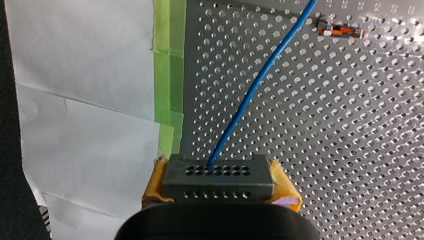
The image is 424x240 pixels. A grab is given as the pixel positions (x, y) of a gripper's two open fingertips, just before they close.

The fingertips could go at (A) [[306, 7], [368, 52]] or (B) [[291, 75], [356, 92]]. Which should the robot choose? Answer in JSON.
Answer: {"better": "A", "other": "misses"}

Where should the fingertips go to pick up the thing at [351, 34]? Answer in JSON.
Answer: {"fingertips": [[333, 45], [342, 13]]}

